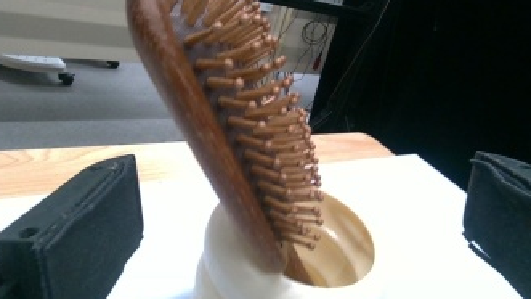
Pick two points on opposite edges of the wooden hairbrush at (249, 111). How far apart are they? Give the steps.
Actual size ≈ 3.8 cm
Endpoints: (188, 143), (289, 92)
Apparent size = sqrt((289 - 188)^2 + (143 - 92)^2) = 113 px
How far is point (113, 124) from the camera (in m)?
1.498
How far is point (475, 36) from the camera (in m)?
1.176
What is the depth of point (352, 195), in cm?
40.7
